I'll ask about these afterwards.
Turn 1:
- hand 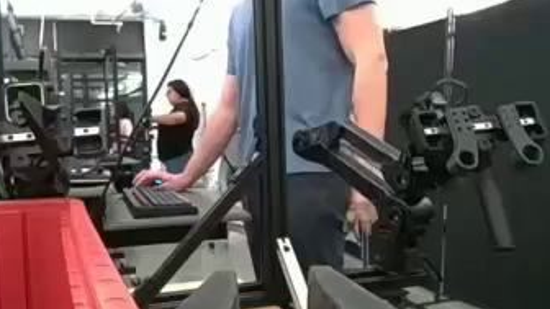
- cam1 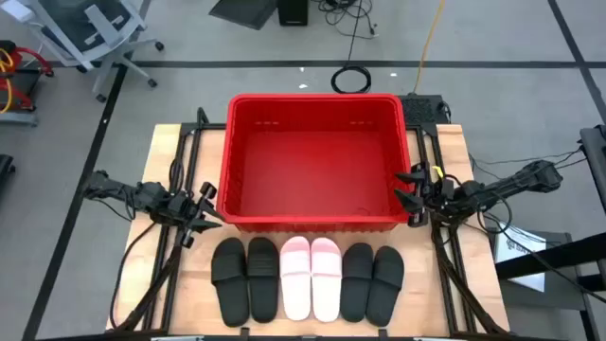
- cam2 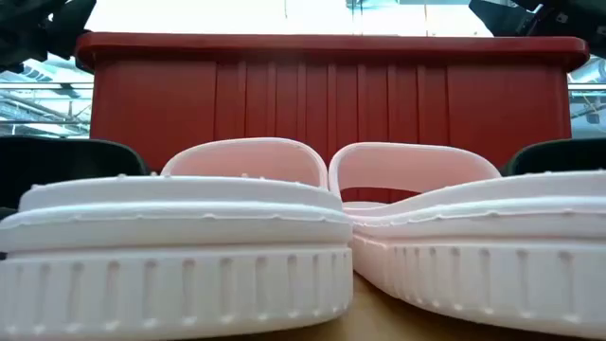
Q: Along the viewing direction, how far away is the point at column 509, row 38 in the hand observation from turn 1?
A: 2.95 m from the camera.
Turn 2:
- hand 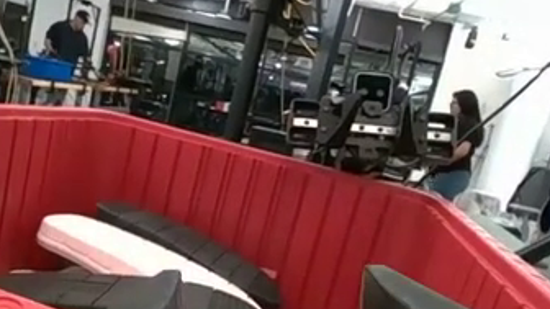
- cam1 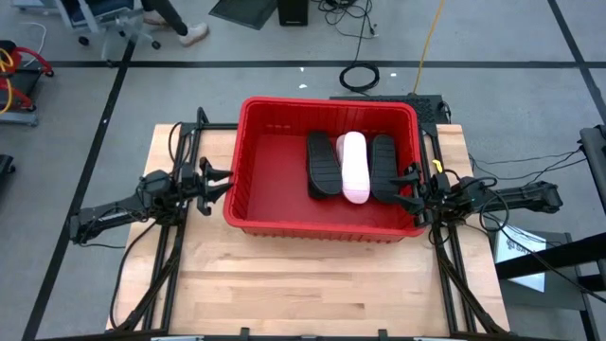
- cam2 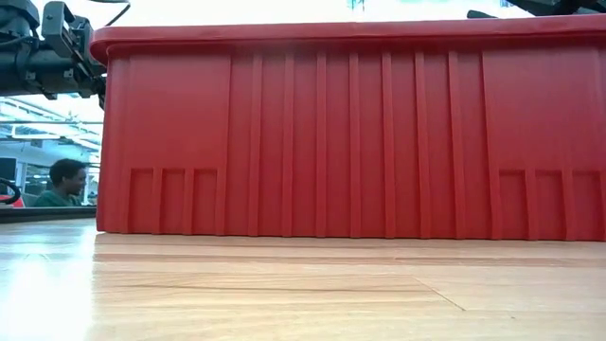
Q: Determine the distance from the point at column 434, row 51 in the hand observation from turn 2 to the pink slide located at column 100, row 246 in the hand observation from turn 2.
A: About 5.89 m, straight-line.
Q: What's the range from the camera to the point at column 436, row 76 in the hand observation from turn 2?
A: Maybe 5.87 m.
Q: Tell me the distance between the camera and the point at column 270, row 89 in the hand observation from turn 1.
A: The camera is 0.81 m from the point at column 270, row 89 in the hand observation from turn 1.
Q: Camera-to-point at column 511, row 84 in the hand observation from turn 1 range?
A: I'd say 2.92 m.
